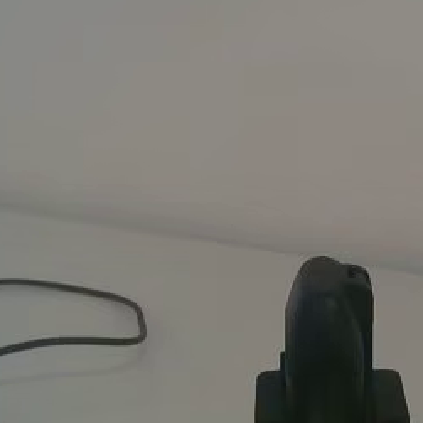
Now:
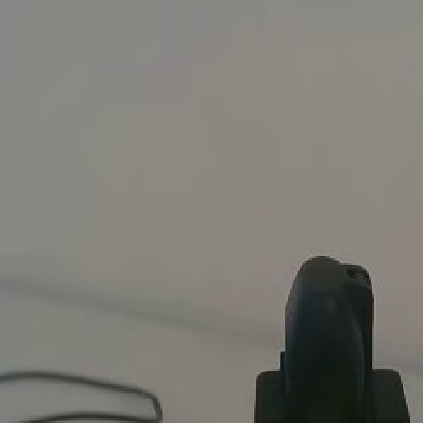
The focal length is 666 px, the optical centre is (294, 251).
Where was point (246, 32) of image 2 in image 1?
out of view
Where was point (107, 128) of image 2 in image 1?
[79, 32]
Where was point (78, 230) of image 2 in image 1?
[54, 142]
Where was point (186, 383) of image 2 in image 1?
[169, 292]
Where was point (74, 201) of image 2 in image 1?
[49, 112]
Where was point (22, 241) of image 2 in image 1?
out of view
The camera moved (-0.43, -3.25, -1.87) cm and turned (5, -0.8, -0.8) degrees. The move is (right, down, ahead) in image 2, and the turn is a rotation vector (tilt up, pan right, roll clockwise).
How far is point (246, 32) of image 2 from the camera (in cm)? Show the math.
Same point in image 1: out of view, so can't triangulate
Depth: about 57.5 cm
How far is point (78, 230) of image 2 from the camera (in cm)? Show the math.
Same point in image 1: (54, 142)
Lens distortion: small
Without the rotation = (54, 142) rotated by (-5, 0.8, 0.8) degrees = (68, 198)
Parallax in y = 198 - 230 = -32 px
Pixels from centre = 198 - 251 = -53 px
Depth = (focal length * move down - pixels from centre * move ahead) / parallax = (666 * (-3.25) - (-53) * (-1.87)) / (-32) = (-2164.5 - 99.11) / (-32) = -2263.61 / (-32) = 70.7 cm
